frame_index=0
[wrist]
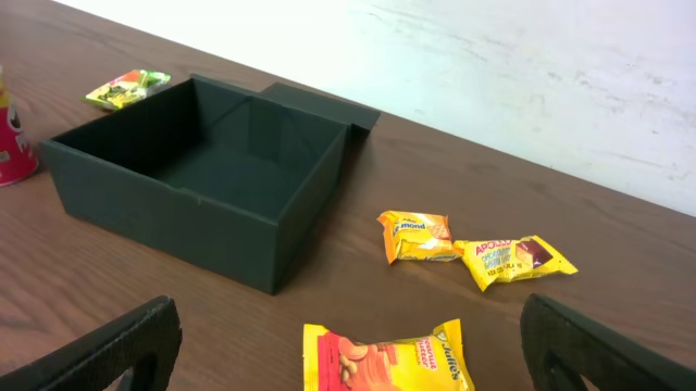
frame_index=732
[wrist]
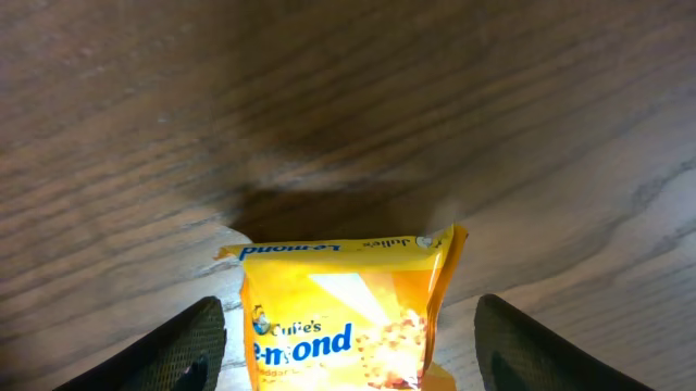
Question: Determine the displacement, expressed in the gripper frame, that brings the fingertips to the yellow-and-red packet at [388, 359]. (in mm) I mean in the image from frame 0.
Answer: 28 to the right / 121 down / 91 forward

